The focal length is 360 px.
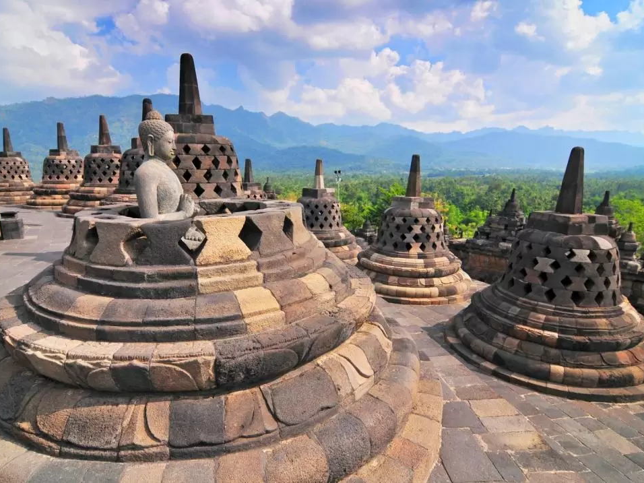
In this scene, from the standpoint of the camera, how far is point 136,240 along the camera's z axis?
2.96 metres

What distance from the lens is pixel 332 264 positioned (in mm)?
3813

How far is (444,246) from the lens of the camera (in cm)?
935

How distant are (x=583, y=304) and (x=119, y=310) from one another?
5.72 metres

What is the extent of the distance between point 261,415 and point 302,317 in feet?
2.58

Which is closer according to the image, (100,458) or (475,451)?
(100,458)

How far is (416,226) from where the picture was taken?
8.85 metres

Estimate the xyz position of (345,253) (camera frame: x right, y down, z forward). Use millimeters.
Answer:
(766, 396, 11787)

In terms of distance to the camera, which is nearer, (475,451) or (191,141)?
(475,451)

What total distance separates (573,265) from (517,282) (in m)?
0.77

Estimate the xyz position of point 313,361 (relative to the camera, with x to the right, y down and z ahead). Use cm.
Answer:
(-7, 96, 290)

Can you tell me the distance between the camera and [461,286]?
28.4 ft

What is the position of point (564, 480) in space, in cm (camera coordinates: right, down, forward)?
(204, 201, 308)

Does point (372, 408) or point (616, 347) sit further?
point (616, 347)

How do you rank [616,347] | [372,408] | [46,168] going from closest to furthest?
[372,408] → [616,347] → [46,168]

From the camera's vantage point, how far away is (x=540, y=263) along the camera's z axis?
5339mm

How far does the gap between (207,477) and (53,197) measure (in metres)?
20.7

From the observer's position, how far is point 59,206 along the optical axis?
17985mm

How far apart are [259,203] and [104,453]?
2.88 m

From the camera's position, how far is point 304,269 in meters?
3.38

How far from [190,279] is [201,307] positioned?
28 cm

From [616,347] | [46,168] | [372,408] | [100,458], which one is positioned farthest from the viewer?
[46,168]

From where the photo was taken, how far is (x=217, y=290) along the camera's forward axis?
2.85 metres
